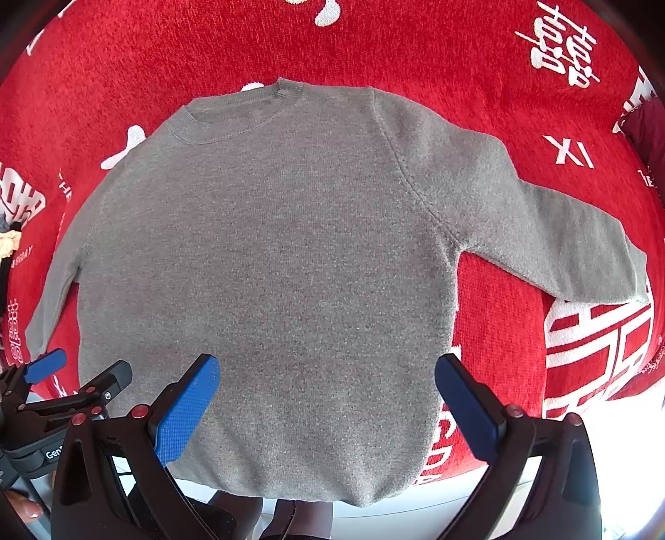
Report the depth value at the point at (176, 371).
0.194 meters.
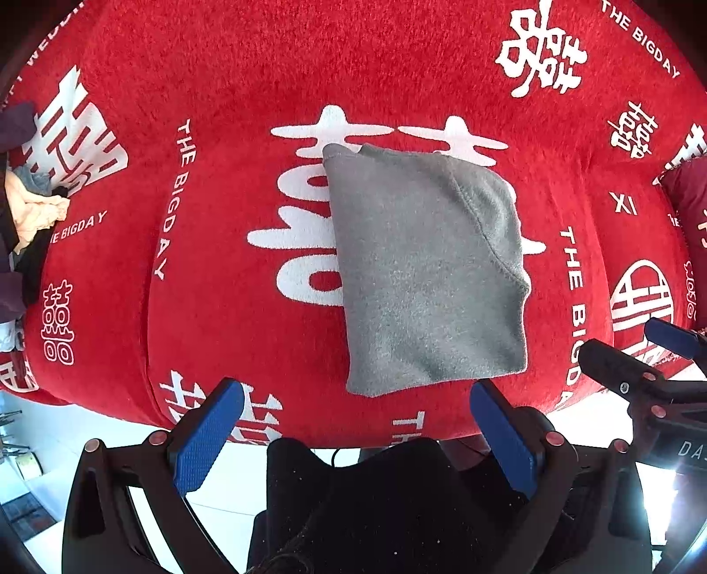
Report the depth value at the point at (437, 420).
0.319 meters.
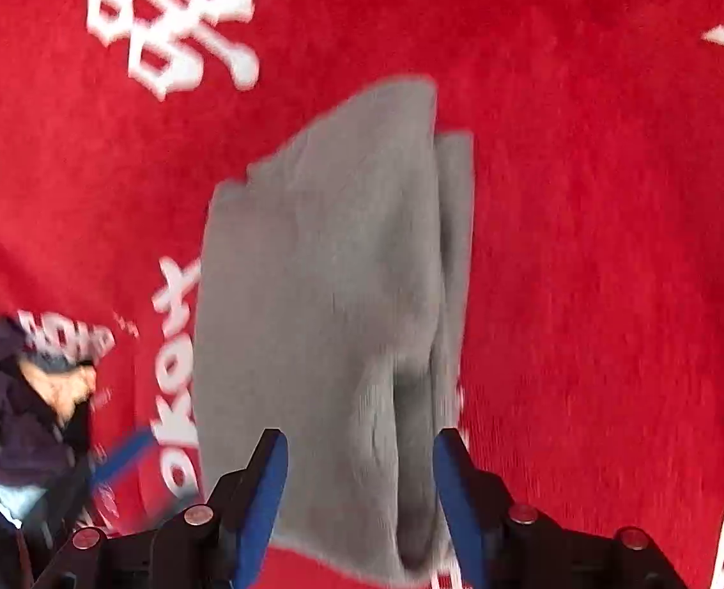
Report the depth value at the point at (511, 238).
0.192 meters.
